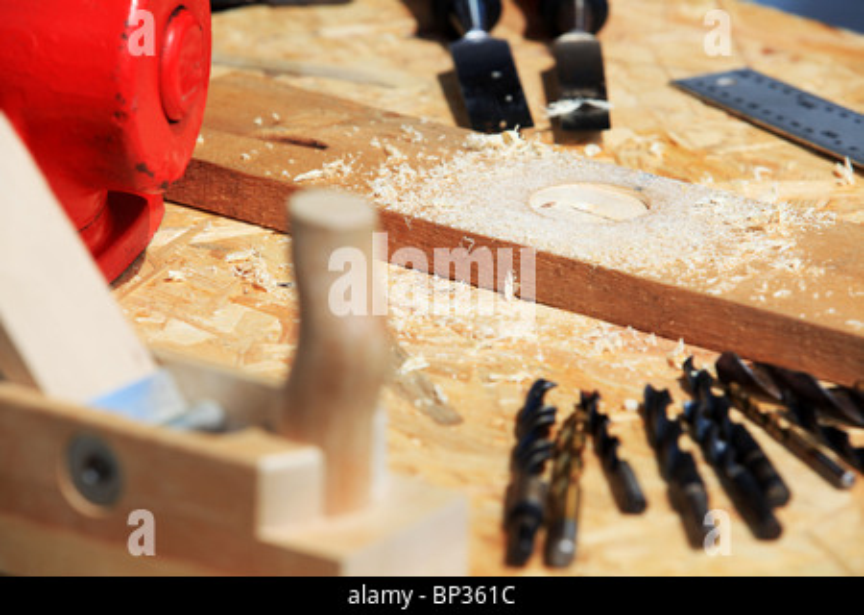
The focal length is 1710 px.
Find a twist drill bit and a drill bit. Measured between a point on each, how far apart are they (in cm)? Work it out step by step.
Twist drill bit: at (528, 473), depth: about 56.0 cm
Drill bit: at (730, 456), depth: about 57.8 cm
Difference across the image: about 6.9 cm
Depth difference = 57.8 - 56.0 = 1.8 cm
Straight-line distance = sqrt(difference across the image^2 + depth difference^2) = sqrt(6.9^2 + 1.8^2) = 7.1 cm
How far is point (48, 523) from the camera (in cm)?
52.4
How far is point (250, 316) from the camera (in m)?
0.683
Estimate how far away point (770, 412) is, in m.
0.619
